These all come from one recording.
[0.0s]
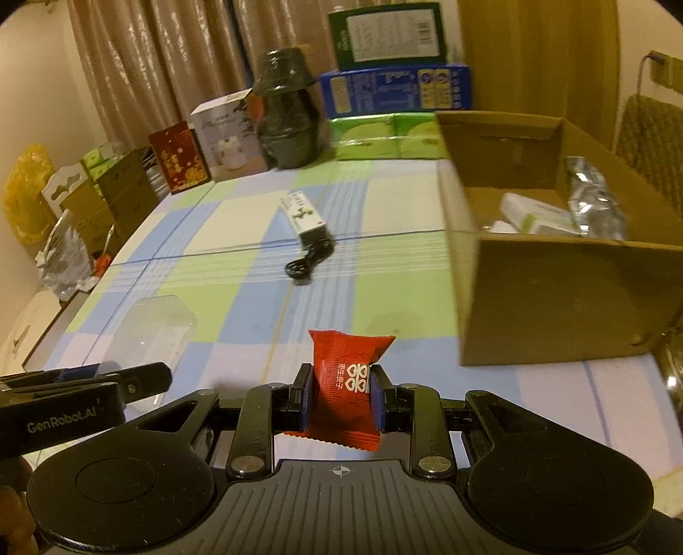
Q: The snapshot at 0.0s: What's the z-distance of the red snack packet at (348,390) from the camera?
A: Around 12.7 cm.
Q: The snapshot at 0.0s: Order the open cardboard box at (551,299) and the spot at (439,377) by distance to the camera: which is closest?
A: the open cardboard box at (551,299)
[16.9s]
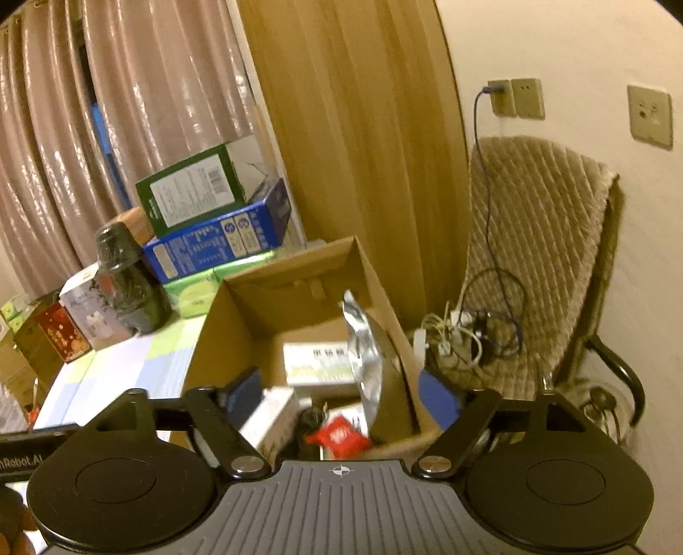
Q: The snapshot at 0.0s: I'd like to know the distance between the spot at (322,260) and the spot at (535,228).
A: Around 24.7 cm, point to point.
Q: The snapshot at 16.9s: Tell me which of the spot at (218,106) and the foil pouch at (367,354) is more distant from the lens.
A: The spot at (218,106) is farther.
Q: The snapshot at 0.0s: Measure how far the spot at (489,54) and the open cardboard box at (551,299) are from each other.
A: Estimated: 68.7 cm.
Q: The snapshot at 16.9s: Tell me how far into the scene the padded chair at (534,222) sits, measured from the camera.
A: That's 54.4 cm.
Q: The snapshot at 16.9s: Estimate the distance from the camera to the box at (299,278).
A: Around 45.8 cm.
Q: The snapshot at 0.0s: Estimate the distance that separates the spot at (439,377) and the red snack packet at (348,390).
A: ~14.3 cm
